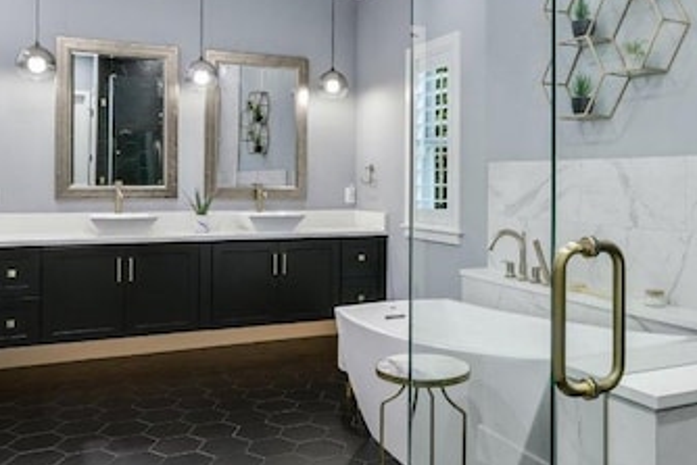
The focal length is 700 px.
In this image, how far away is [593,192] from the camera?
1881 millimetres

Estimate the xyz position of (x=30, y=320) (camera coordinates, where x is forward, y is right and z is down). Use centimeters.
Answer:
(453, -195, 53)

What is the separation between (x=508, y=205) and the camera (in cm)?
159

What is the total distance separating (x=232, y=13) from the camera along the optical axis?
5.40 meters

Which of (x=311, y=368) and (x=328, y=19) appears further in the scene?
(x=328, y=19)

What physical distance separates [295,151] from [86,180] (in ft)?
5.14

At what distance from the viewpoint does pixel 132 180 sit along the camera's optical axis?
5.21 m

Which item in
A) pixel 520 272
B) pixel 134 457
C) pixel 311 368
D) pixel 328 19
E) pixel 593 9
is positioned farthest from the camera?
pixel 328 19

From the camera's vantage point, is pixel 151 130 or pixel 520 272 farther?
pixel 151 130

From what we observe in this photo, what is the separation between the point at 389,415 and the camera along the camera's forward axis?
2877 millimetres

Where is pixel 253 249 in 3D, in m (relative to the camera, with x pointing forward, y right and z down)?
(5.13, -0.67, 0.11)

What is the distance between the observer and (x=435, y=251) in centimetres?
173

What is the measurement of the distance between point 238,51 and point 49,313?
92.1 inches

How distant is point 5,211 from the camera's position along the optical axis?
4.90 metres

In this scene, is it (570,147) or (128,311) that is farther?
(128,311)

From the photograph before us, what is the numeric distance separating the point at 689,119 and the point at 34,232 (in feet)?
14.1

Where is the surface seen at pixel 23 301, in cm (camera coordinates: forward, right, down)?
(451, -199, 41)

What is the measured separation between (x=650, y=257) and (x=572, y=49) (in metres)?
0.70

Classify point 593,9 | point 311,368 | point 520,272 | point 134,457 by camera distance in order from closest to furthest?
point 520,272
point 593,9
point 134,457
point 311,368

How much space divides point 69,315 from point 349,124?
101 inches

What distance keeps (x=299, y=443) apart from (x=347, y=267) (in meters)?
2.15

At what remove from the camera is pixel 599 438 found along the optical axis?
161cm

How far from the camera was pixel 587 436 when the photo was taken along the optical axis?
1602mm
